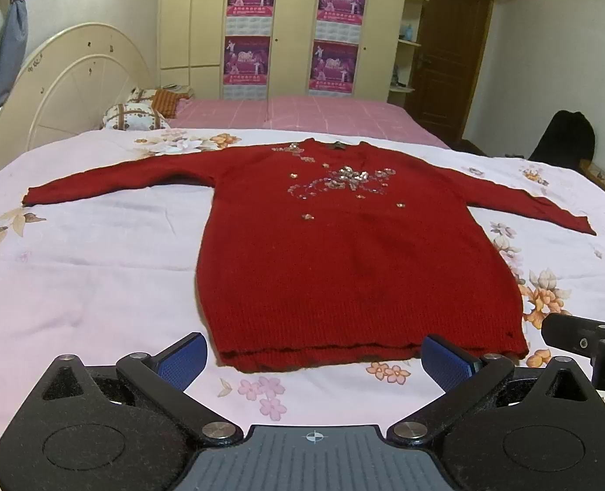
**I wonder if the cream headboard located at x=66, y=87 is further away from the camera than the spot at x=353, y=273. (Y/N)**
Y

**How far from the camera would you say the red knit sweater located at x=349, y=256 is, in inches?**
15.6 in

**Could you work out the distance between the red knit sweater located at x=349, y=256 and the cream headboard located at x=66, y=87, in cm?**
163.3 cm

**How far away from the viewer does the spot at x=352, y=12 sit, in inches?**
87.3 in

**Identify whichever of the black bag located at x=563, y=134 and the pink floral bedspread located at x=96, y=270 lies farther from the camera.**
the black bag

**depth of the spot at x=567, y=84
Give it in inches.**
71.6 in

